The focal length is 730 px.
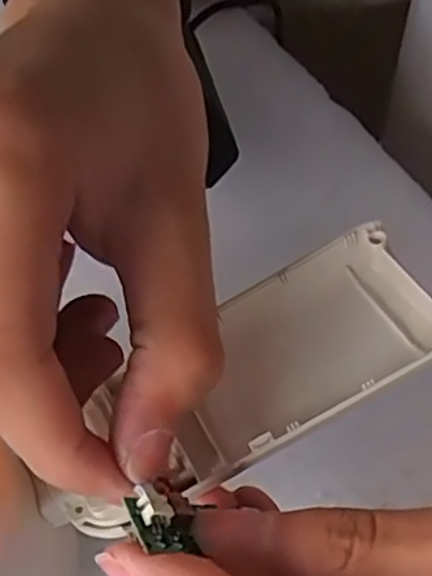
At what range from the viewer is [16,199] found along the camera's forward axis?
0.131m

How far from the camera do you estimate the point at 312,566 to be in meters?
0.143

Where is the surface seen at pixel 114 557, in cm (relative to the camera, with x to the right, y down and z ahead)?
(-2.0, 5.4, 14.0)

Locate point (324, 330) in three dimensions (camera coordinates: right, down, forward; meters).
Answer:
(0.028, 0.012, 0.200)

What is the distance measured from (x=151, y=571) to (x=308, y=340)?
8.3cm

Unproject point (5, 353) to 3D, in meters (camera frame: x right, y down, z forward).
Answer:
(-0.039, 0.012, 0.131)

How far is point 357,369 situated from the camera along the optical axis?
19.3 centimetres

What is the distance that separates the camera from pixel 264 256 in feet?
0.988

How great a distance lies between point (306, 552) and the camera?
144 millimetres

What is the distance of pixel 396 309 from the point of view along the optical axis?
0.647 ft

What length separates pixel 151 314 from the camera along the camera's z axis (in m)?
0.154

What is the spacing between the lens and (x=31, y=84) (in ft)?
0.453

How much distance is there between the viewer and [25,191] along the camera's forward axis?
0.132 m
